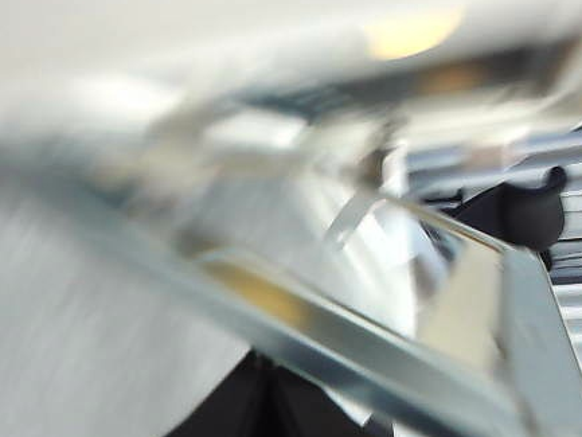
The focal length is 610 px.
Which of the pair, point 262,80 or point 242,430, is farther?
point 262,80

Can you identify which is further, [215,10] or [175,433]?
[215,10]

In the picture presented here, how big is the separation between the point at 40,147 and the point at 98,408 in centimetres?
11.6

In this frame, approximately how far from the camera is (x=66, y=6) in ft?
0.468

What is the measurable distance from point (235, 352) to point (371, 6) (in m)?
0.287

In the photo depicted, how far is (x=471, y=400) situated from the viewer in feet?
0.407

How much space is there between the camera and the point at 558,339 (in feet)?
0.666

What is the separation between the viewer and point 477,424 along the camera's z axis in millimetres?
123

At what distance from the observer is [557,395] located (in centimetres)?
17.3

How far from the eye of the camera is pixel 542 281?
0.242 meters

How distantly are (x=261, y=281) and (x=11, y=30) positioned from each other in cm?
8.7

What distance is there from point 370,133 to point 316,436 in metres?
0.281

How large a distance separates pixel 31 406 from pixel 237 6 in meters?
0.166

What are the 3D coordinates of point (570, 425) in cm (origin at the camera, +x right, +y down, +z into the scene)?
(7.5, 5.5, 16.5)

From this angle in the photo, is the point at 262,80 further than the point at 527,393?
Yes

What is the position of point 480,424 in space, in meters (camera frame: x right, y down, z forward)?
(0.038, 0.042, 0.124)

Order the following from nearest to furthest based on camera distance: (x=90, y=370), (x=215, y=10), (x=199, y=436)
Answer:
(x=199, y=436) < (x=215, y=10) < (x=90, y=370)

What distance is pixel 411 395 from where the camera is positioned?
0.379 ft

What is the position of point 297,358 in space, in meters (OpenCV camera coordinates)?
(0.001, 0.027, 0.119)

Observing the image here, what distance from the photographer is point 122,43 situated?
0.158m

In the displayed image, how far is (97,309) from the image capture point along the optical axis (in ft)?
0.867

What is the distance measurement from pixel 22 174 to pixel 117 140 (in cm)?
3.6

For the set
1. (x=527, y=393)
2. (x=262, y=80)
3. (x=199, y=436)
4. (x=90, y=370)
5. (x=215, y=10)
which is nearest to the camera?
(x=199, y=436)
